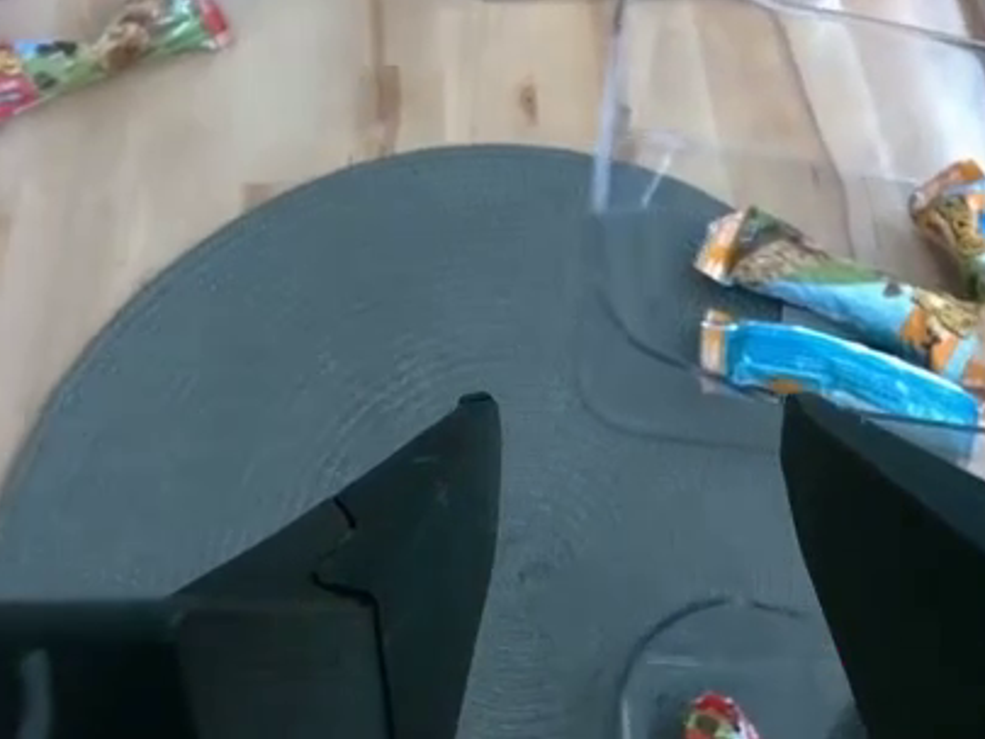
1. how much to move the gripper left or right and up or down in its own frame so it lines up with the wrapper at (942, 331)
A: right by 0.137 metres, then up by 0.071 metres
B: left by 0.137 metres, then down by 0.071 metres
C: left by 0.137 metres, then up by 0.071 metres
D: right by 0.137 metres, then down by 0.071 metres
D
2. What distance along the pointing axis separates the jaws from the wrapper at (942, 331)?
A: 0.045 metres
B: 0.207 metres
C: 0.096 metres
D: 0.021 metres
B
